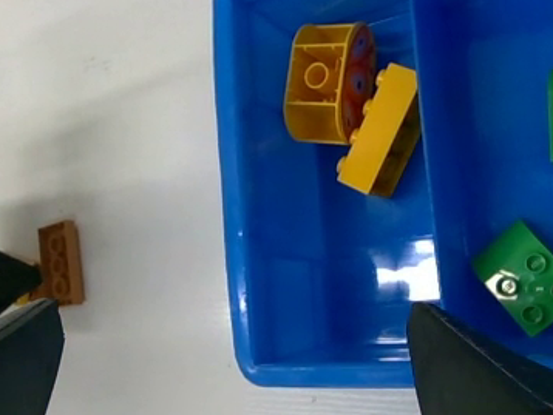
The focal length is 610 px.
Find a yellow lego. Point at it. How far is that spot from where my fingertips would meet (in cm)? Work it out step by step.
Where the fingertips would meet: at (232, 315), depth ≈ 14.9 cm
Yellow lego: at (332, 57), depth ≈ 30.8 cm
Forward = object depth - fingertip depth = 30.8 - 14.9 = 15.9 cm
Right of the fingertips ≈ 4.5 cm
Down from the fingertips ≈ -11.1 cm
Distance = √(forward² + right² + down²) = √(15.9² + 4.5² + (-11.1)²) = 19.9 cm
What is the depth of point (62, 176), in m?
0.466
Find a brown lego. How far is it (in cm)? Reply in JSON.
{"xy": [62, 284], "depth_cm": 44.6}
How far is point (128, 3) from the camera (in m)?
0.440
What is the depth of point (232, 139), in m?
0.286
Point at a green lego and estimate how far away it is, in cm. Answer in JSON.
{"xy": [518, 269], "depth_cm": 27.3}
